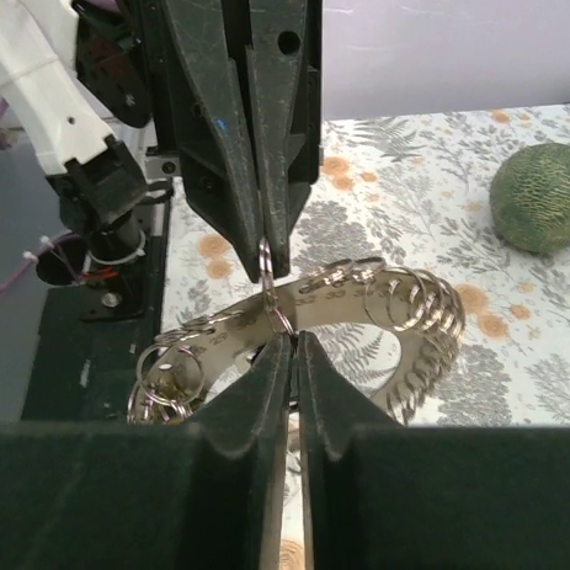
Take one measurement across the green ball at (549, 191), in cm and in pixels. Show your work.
True span ~ 12.0 cm
Edge pixels: (549, 143), (549, 254)
Span in the image = 254 - 143 = 111 px
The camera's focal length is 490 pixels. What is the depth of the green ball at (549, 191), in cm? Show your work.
Distance from the camera = focal length * true span / span in the image = 490 * 12.0 / 111 = 53.0 cm
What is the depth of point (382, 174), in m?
0.68
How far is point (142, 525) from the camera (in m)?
0.03
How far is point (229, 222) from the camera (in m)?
0.18
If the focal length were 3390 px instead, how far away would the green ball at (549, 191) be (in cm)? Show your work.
Distance from the camera = focal length * true span / span in the image = 3390 * 12.0 / 111 = 366.5 cm
